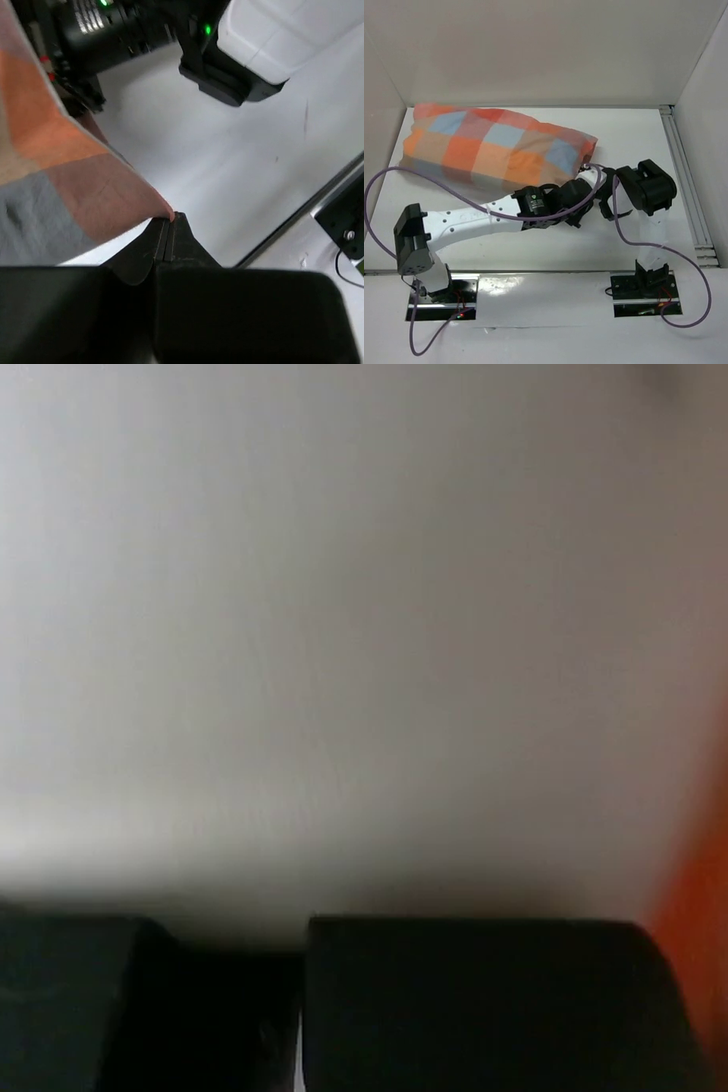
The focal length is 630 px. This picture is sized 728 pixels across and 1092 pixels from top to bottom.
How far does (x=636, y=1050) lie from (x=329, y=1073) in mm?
15

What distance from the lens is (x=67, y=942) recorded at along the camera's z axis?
0.105 feet

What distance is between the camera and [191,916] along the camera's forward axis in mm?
44

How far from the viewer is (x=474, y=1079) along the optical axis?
2.8 centimetres

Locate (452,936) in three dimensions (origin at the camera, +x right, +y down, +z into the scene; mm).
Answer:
(5, 11, 33)

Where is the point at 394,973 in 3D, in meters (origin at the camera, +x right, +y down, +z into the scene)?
(0.002, 0.013, 0.032)

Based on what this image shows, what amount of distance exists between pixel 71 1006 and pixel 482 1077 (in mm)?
20

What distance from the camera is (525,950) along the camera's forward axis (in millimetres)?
33

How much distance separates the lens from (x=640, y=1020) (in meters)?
0.031

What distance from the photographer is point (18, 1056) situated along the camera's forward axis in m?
0.028

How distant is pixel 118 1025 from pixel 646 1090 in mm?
25

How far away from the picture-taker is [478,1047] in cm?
3.0

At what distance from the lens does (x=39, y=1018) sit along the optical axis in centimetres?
3.0

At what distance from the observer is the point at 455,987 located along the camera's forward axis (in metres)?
0.032

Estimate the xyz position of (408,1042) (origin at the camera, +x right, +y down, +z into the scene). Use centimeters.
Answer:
(0.2, 1.5, 3.0)

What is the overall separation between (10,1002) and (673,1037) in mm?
33
